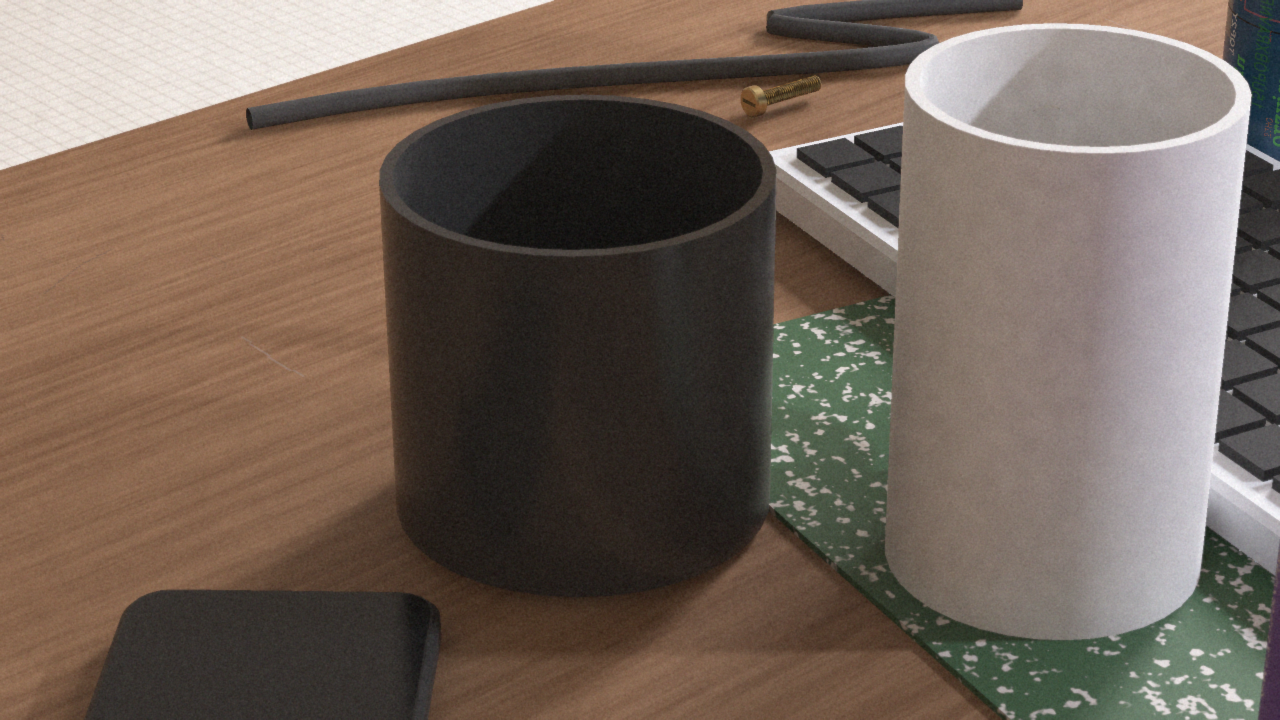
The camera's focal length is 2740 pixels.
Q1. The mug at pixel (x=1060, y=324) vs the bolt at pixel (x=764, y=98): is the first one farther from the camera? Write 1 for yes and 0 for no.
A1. 0

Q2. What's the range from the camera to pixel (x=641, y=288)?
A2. 22.4 inches.

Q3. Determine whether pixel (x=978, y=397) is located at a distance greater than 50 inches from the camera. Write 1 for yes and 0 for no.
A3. 0

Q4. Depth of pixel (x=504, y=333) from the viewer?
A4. 22.6 inches.

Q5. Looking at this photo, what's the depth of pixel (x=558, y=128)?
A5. 25.2 inches.

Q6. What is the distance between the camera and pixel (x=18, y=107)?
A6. 105.4 inches.

